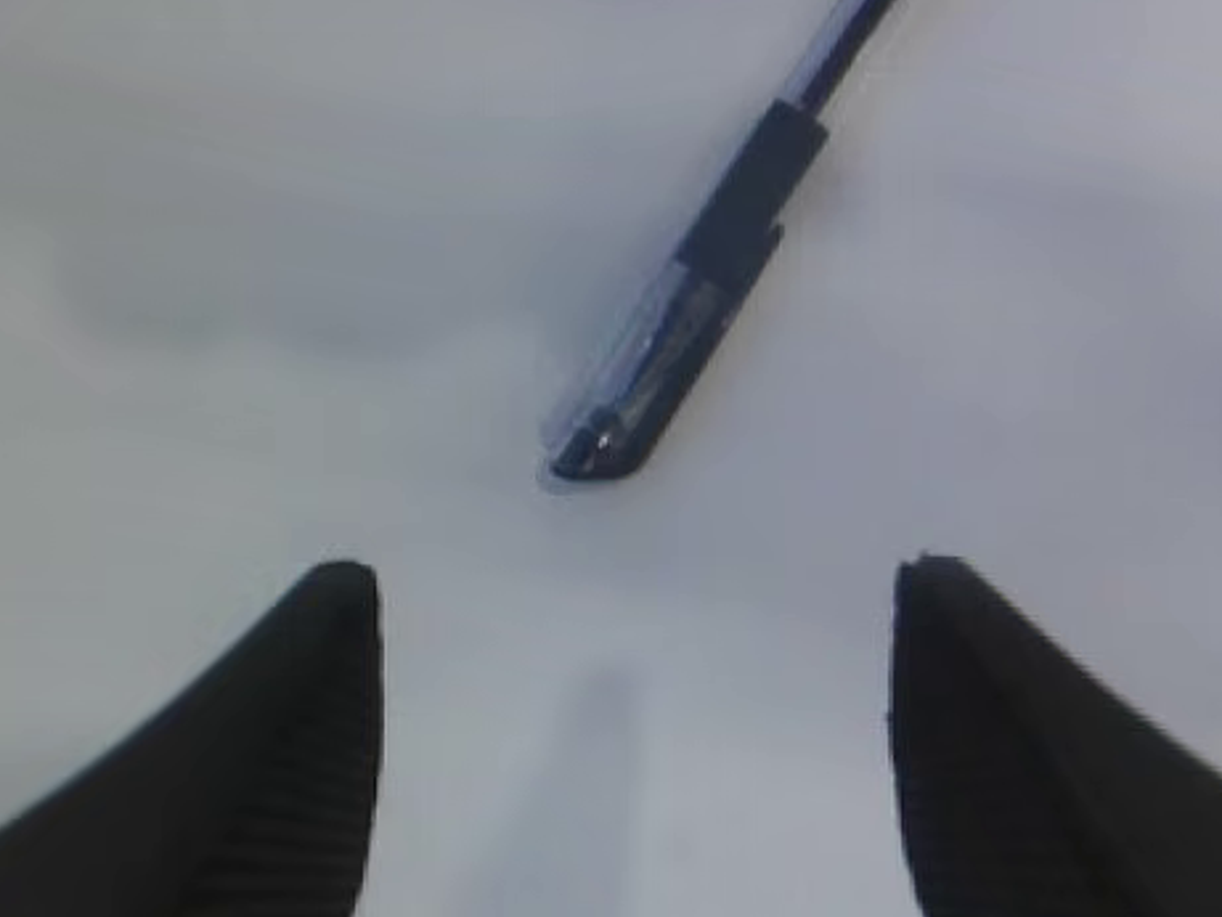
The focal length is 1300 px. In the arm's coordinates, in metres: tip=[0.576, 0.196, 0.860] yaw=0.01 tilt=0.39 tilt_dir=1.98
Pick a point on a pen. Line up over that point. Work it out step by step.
Pen: at (677, 327)
Spot straight below the gripper: (720, 501)
Error right in the image ≈ -0.006 m
Error up in the image ≈ 0.028 m
Image right, in the arm's axes = (cos(yaw), sin(yaw)) = (cos(0.01), sin(0.01)) = (1.000, 0.010)
Image up, in the arm's axes = (-sin(yaw), cos(yaw)) = (-0.010, 1.000)
Move = error right * image right + error up * image up = -0.006 * (1.000, 0.010) + 0.028 * (-0.010, 1.000) = (-0.006, 0.028) m
Goal = tip + move = (0.576, 0.196) + (-0.006, 0.028) = (0.570, 0.224) m
Distance to move = sqrt((-0.006)^2 + 0.028^2) = 0.029 m
Lined up to begin with (within 0.02 m)? 0.029 >= 0.02, so no
